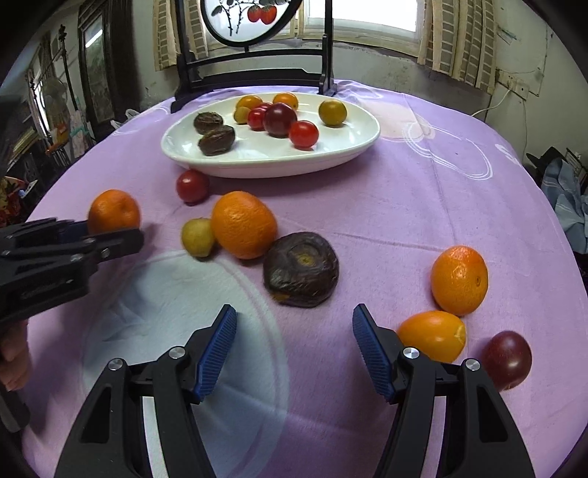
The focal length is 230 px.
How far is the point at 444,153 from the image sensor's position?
23.3 cm

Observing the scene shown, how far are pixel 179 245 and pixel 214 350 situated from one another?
103mm

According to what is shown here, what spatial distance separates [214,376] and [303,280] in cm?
6.4

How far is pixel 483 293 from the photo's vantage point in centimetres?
10.1

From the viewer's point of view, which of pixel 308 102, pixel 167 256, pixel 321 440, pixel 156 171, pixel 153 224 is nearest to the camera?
pixel 321 440

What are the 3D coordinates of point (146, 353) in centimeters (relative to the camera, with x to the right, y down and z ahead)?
(-9.2, 6.3, 10.7)

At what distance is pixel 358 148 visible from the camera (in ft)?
0.563

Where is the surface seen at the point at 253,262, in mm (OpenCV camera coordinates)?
(-28, 8, 147)

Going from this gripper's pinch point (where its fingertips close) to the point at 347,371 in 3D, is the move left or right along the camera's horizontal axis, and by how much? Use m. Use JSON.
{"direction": "right", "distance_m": 0.026}

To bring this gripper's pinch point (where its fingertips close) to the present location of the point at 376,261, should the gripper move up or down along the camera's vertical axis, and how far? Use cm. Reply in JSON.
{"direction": "up", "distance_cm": 2.9}

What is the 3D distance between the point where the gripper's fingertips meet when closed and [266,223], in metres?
0.056

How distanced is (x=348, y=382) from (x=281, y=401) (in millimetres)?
35

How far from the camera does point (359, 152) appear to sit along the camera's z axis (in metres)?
0.182

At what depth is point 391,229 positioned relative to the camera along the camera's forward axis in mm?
164

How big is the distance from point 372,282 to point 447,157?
223mm

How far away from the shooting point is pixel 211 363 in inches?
3.08

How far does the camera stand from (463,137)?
272 mm

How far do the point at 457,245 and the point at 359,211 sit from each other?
0.090 m

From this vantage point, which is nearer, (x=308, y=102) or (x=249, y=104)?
(x=249, y=104)

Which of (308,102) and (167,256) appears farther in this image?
(308,102)

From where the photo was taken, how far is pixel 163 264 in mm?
147

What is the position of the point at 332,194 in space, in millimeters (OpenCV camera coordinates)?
(32, -48, 188)

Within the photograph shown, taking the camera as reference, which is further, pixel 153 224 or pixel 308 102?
pixel 308 102

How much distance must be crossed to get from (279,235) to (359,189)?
0.087 metres

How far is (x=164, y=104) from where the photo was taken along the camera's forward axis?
421mm

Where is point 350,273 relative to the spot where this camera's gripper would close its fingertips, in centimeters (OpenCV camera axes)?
(3.4, -2.2, 1.2)

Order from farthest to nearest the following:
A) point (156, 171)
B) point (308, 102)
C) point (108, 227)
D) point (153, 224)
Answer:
point (308, 102) > point (156, 171) > point (153, 224) > point (108, 227)
